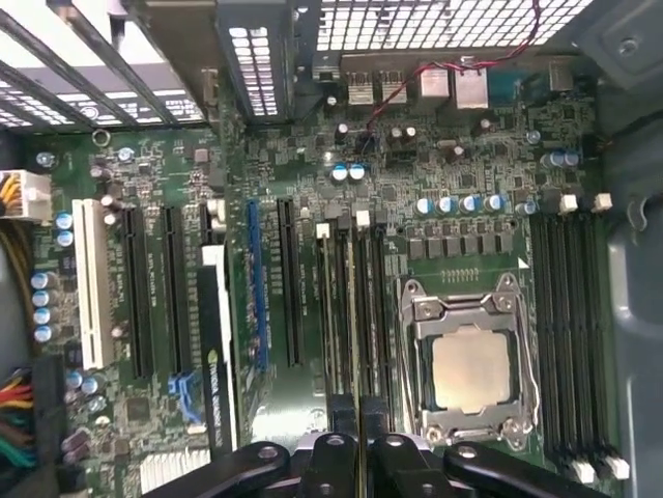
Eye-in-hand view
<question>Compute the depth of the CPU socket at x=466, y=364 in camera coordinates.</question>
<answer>Its depth is about 22.6 cm.</answer>
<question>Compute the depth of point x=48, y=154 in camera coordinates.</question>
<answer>Its depth is about 21.5 cm.</answer>
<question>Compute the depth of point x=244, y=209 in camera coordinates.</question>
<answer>Its depth is about 18.7 cm.</answer>
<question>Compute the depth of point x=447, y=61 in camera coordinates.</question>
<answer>Its depth is about 20.3 cm.</answer>
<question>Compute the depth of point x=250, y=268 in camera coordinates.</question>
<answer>Its depth is about 19.6 cm.</answer>
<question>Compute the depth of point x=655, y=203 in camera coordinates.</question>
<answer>Its depth is about 20.9 cm.</answer>
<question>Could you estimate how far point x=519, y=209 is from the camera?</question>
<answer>Depth: 23.4 cm.</answer>
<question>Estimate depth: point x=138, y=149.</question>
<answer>It's roughly 22.0 cm from the lens.</answer>
